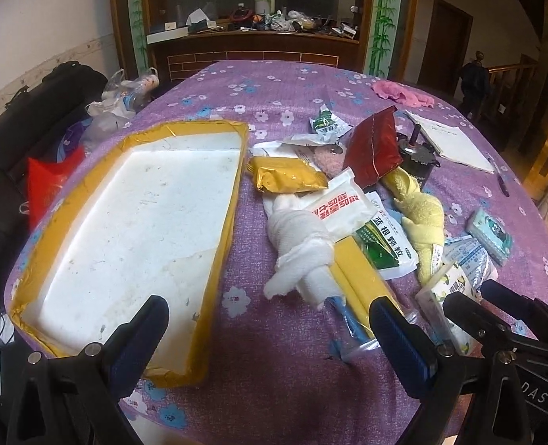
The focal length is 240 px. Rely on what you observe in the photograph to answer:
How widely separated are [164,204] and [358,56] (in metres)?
1.309

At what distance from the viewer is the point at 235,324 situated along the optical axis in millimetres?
169

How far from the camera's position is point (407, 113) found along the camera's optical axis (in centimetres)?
46.4

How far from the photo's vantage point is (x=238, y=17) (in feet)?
3.170

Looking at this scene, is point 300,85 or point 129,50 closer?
point 300,85

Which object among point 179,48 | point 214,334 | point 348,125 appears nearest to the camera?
point 214,334

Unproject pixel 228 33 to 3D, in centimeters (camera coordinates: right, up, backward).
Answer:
(-22.9, 99.2, -97.5)

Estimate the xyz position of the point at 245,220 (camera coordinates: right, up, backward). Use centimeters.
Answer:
(-2.8, 0.2, -23.9)

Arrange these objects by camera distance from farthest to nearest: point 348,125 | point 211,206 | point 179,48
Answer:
point 179,48, point 348,125, point 211,206

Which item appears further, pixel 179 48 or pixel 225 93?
pixel 179 48

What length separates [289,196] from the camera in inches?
9.21

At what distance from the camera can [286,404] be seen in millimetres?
128

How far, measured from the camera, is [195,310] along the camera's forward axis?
170 millimetres

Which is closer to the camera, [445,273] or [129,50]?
[445,273]

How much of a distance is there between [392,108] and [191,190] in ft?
0.966

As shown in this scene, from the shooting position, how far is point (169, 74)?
1.184 m

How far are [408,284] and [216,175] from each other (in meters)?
0.237

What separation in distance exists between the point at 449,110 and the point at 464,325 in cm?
79.2

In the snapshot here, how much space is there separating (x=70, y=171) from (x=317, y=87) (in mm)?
772

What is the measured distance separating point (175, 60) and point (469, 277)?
1.569 metres

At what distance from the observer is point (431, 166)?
0.816 feet

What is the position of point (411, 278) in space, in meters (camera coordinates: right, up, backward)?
(0.124, -0.050, -0.191)

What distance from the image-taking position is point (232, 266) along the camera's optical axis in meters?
0.204
